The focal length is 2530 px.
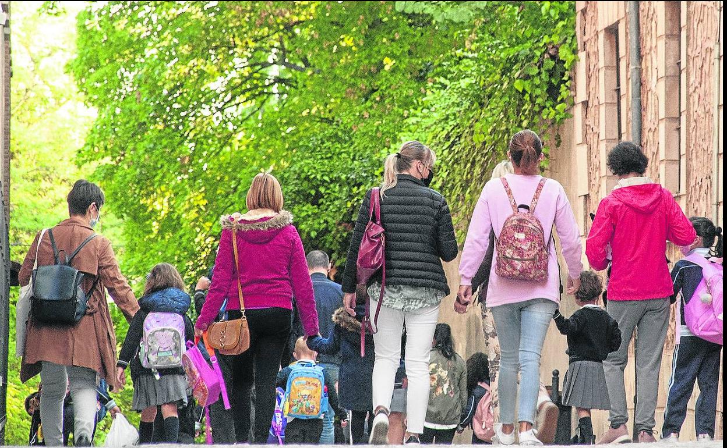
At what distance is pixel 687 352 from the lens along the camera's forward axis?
1825 cm

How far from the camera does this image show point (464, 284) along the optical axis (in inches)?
639

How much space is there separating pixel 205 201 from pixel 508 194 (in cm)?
3040

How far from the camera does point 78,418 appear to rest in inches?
664

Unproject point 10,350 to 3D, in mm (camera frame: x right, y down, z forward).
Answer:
(-7133, 2562, 51094)

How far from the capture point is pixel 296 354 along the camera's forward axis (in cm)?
2250

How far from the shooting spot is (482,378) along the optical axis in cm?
2316

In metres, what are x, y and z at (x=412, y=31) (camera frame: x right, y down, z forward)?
(0.85, -3.38, 44.19)

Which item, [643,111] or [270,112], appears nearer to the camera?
[643,111]

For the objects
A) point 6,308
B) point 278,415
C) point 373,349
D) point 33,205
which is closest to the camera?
point 373,349

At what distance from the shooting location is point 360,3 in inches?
1791

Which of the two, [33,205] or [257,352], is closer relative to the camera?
[257,352]

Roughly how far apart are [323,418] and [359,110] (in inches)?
843

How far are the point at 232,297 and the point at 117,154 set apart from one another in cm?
3155

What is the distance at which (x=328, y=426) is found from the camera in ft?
75.9

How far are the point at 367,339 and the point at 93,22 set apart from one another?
30379 millimetres

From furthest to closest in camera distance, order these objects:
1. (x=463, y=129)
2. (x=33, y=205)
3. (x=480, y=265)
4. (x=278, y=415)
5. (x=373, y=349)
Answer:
(x=33, y=205)
(x=463, y=129)
(x=278, y=415)
(x=373, y=349)
(x=480, y=265)

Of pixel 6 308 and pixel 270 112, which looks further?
pixel 270 112

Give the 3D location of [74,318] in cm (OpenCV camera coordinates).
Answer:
(-190, 62, 1666)

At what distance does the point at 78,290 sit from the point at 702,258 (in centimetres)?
466

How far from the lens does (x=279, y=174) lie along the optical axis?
4541 centimetres

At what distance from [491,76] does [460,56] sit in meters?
6.14

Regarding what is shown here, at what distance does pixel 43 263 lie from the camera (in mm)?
17062
